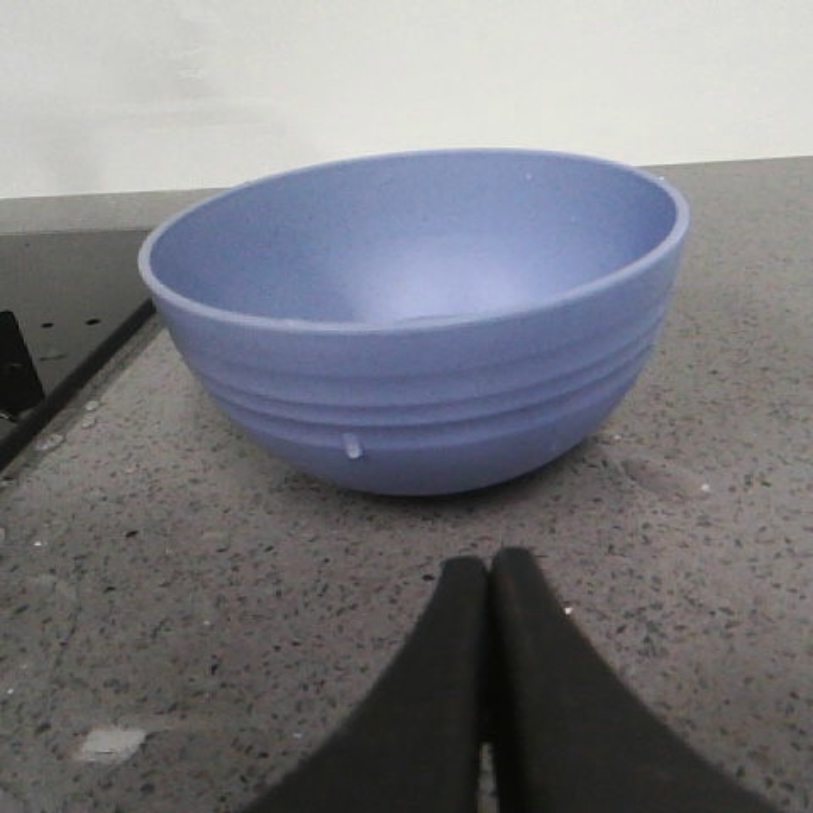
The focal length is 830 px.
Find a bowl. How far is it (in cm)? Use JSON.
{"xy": [451, 297], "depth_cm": 31.0}
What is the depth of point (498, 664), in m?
0.09
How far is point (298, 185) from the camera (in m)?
0.29
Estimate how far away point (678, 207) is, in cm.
22.0
